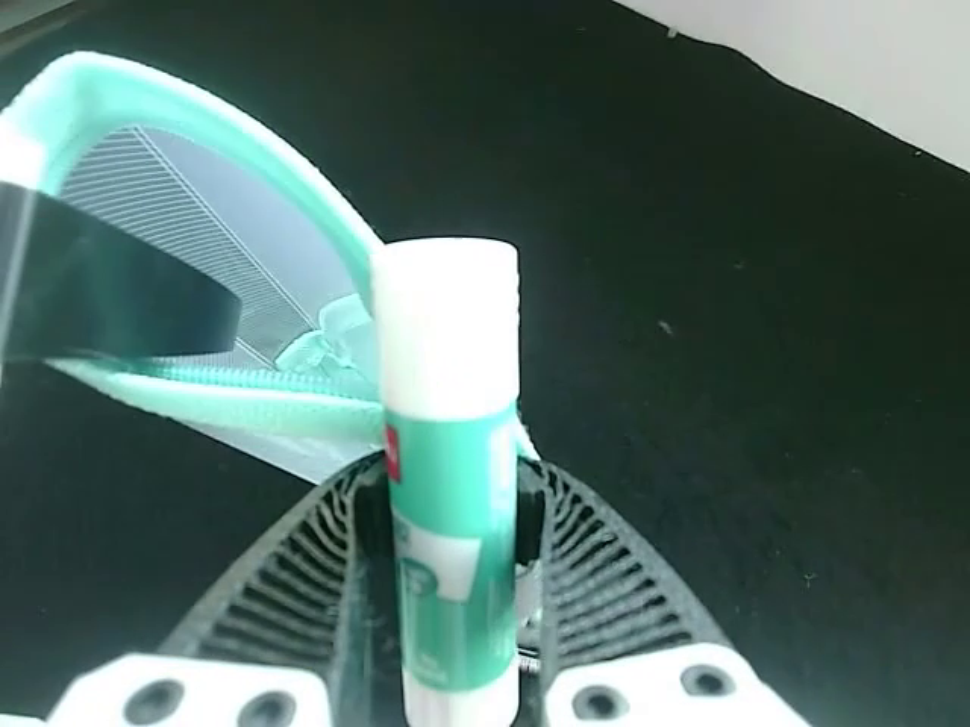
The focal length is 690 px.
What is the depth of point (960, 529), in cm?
28.5
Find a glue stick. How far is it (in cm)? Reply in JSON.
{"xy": [446, 294], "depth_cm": 10.1}
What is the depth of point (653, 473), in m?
0.311
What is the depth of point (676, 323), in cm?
34.2
